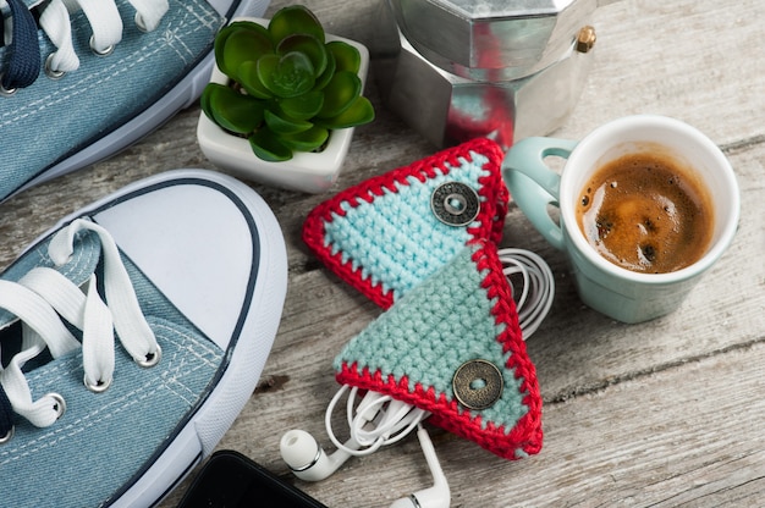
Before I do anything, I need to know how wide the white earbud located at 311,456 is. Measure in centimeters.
roughly 1.5 cm
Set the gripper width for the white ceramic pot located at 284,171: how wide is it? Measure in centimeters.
roughly 6.2 cm
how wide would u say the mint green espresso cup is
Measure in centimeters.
roughly 8.2 cm
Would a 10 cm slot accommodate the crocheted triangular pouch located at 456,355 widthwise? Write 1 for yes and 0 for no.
1
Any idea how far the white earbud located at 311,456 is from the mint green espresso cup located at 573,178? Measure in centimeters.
roughly 13.8 cm
